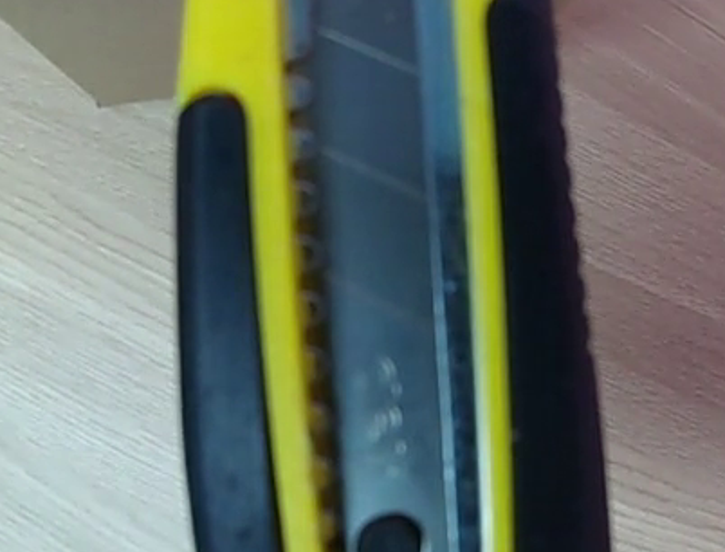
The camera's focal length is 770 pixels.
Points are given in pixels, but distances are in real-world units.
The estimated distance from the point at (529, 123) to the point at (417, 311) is 0.016 metres.
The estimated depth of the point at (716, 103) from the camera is 0.233 metres.
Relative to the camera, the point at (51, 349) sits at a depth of 0.224 metres.
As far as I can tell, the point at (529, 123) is 0.053 metres from the camera.
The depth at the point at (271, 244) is 0.053 metres.
